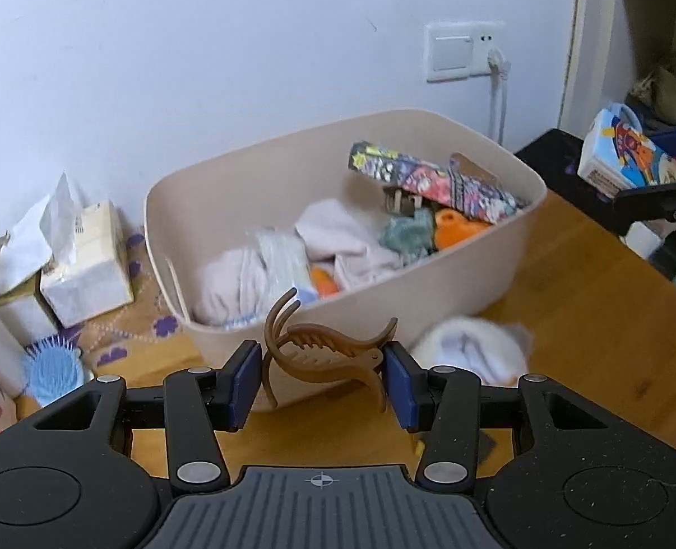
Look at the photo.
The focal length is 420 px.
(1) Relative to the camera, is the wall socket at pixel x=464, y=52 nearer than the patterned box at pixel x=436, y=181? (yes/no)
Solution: no
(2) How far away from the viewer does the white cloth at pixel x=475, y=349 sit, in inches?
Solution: 11.3 inches
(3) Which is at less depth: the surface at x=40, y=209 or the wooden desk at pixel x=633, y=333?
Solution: the wooden desk at pixel x=633, y=333
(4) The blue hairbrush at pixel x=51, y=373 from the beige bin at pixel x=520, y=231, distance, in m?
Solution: 0.399 metres
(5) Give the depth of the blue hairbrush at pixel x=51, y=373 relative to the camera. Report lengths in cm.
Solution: 29.3 centimetres
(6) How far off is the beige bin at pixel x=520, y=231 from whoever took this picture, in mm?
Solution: 286 millimetres
